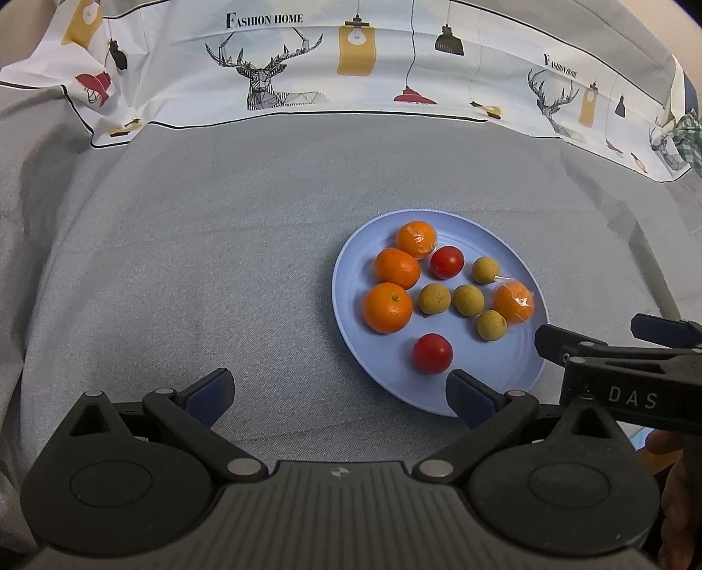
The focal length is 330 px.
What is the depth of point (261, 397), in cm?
22.3
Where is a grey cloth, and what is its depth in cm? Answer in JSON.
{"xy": [198, 246], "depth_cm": 28.4}
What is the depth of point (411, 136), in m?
0.418
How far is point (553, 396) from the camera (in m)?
0.242
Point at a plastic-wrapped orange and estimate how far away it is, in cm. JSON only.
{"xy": [417, 239], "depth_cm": 28.1}
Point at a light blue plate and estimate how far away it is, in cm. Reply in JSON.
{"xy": [351, 281], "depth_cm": 27.2}
